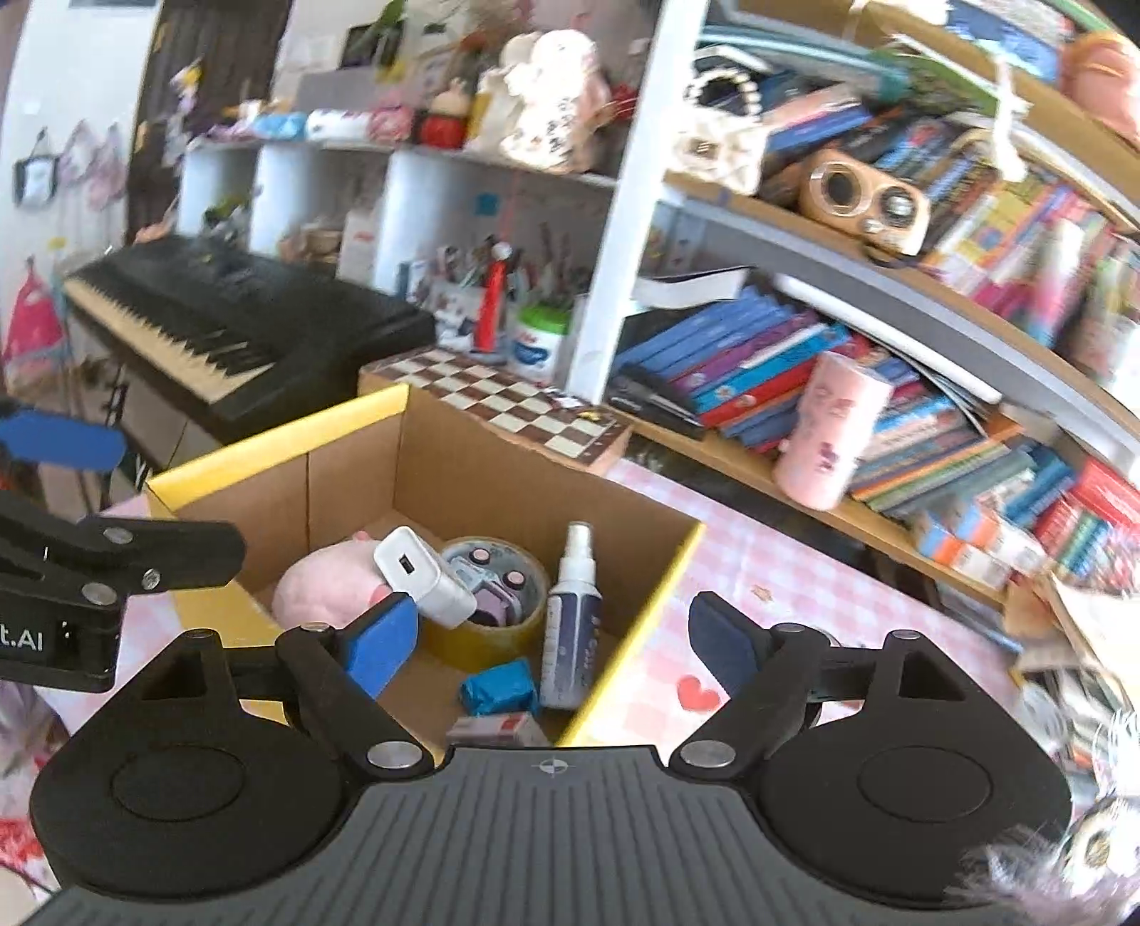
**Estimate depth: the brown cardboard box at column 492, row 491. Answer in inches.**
14.6 inches

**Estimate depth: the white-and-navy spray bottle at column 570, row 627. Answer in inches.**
11.7 inches

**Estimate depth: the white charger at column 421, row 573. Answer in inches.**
10.2 inches

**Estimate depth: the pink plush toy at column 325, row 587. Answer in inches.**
9.7 inches

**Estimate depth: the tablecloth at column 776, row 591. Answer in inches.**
18.2 inches

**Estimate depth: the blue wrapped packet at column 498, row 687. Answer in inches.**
11.0 inches

